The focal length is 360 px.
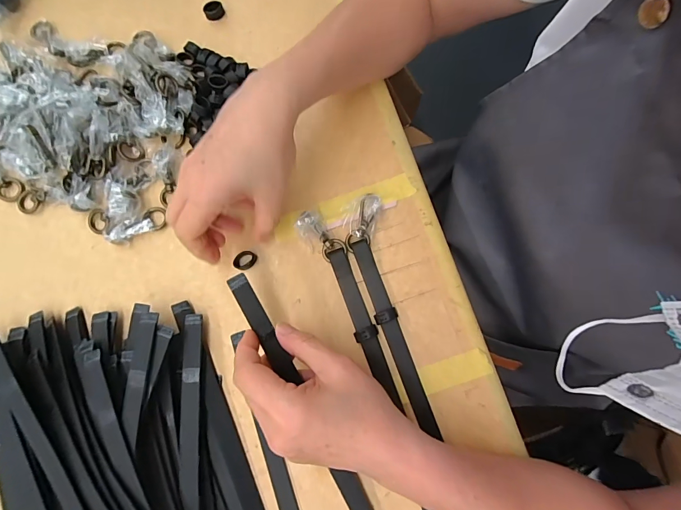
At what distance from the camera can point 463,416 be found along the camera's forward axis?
312 millimetres

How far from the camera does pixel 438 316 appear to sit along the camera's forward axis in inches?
12.89

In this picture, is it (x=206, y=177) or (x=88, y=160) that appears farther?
(x=88, y=160)

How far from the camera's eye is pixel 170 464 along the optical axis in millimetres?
291

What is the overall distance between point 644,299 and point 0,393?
0.480 m

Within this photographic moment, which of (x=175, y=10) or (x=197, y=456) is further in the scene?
(x=175, y=10)

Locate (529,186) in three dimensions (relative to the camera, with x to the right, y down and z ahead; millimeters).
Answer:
(148, -54, 280)

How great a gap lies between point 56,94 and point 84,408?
27.8 centimetres

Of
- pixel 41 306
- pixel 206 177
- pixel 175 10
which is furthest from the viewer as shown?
pixel 175 10

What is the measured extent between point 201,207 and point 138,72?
0.195m

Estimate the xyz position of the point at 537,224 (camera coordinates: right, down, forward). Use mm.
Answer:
(156, -24, 284)

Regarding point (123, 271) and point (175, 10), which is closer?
point (123, 271)

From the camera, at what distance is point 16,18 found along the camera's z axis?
39.1 cm

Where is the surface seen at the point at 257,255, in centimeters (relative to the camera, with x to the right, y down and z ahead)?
(-7.9, 0.1, 34.1)

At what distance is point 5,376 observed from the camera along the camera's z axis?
0.298m

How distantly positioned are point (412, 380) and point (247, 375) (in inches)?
5.96

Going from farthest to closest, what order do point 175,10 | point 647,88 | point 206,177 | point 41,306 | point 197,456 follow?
1. point 175,10
2. point 41,306
3. point 197,456
4. point 206,177
5. point 647,88

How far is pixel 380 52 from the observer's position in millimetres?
343

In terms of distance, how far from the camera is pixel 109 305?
331 millimetres

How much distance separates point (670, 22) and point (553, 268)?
160 mm

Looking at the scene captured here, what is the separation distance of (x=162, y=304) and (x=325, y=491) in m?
0.219

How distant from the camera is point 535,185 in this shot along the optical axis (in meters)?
0.274

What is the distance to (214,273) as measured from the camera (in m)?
0.342
